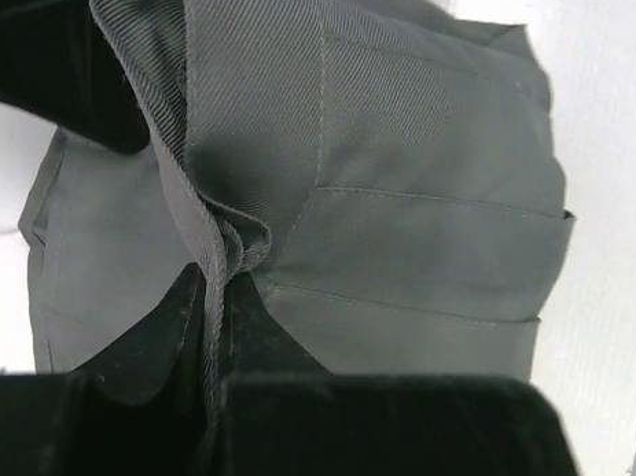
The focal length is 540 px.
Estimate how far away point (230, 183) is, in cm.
17.1
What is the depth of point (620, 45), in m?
0.230
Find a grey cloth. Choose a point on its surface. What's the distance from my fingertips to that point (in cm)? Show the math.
Where the fingertips would meet: at (218, 277), depth: about 14.9 cm
Grey cloth: at (350, 136), depth: about 20.6 cm
Ahead = object depth - fingertip depth = 20.6 - 14.9 = 5.7 cm
Right of the fingertips: about 4.8 cm
Down from the fingertips: about -4.8 cm
Straight-line distance = sqrt(ahead^2 + right^2 + down^2) = sqrt(5.7^2 + 4.8^2 + (-4.8)^2) = 8.9 cm
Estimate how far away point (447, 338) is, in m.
0.234
